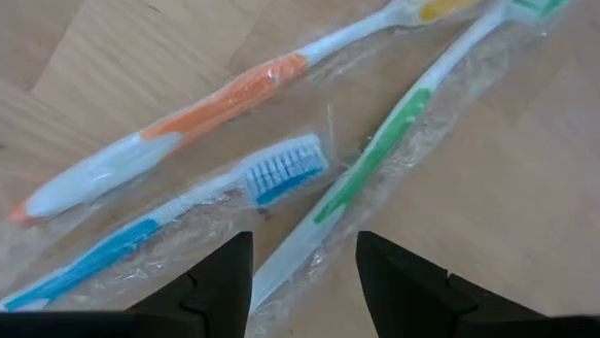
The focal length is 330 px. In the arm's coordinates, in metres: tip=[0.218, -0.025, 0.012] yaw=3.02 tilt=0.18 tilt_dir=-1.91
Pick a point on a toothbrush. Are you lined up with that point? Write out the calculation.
Toothbrush: pixel (344, 191)
Spot straight below the gripper: (297, 223)
Error right in the picture ≈ 0.019 m
Error up in the picture ≈ 0.013 m
Picture right, in the arm's axes = (cos(yaw), sin(yaw)) = (cos(3.02), sin(3.02)) = (-0.993, 0.121)
Picture up, in the arm's axes = (-sin(yaw), cos(yaw)) = (-0.121, -0.993)
Move = error right × picture right + error up × picture up = 0.019 × (-0.993, 0.121) + 0.013 × (-0.121, -0.993) = (-0.020, -0.011) m
Goal = tip + move = (0.218, -0.025) + (-0.020, -0.011) = (0.198, -0.036) m
Distance to move = √((-0.020)² + (-0.011)²) = 0.023 m
Lined up (within 0.02 m)? 0.023 ≥ 0.02, so no
